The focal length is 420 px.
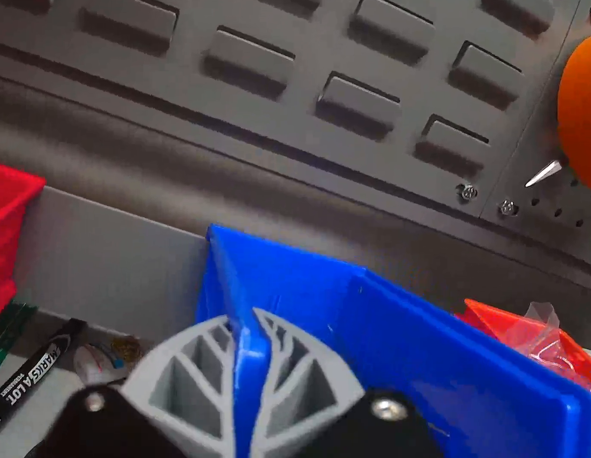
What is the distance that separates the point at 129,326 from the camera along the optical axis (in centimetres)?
26.0

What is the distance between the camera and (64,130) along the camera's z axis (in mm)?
316

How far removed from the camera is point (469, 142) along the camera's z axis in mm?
278

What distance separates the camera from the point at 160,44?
22.7cm

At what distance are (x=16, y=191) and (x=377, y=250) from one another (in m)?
0.293

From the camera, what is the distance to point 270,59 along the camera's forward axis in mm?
237

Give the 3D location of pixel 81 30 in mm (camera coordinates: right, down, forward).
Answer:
(-122, -115, 216)

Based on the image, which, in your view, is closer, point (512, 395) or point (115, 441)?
point (115, 441)

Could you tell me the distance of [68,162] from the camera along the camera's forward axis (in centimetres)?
32.8

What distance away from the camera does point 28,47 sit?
8.40 inches

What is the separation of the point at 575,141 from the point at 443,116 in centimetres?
8.3

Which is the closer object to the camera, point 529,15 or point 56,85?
point 56,85

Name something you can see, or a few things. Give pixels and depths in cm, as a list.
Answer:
- small blue bin [438, 380]: 16.6 cm

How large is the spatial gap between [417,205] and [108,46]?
0.746 ft

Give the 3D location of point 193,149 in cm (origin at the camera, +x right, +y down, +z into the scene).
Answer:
(-8.3, -6.6, 33.9)

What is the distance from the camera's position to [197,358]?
10.5cm

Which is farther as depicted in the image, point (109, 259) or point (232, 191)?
point (232, 191)

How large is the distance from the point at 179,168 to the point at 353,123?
159mm
